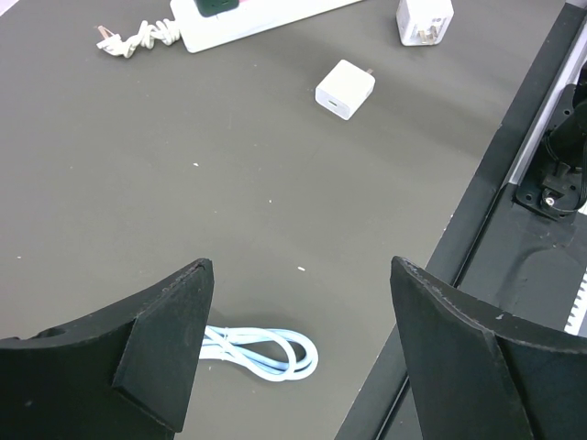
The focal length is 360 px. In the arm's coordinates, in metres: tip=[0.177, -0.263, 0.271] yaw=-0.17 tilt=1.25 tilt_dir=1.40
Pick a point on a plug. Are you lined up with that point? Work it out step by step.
Plug: pixel (423, 18)
Going straight down, the gripper lands at: (305, 324)
Offset right in the image: about 0.155 m
Offset up in the image: about 0.377 m
Image right, in the arm's axes = (cos(yaw), sin(yaw)) = (cos(-0.17), sin(-0.17)) = (0.986, -0.169)
Image up, in the arm's axes = (-sin(yaw), cos(yaw)) = (0.169, 0.986)
Move = offset right * image right + offset up * image up = 0.155 * (0.986, -0.169) + 0.377 * (0.169, 0.986) = (0.217, 0.346) m
Target = tip + move = (0.177, -0.263) + (0.217, 0.346) = (0.394, 0.083) m
Length of the move = sqrt(0.217^2 + 0.346^2) = 0.408 m
Lined up (within 0.02 m)? 0.408 >= 0.02, so no
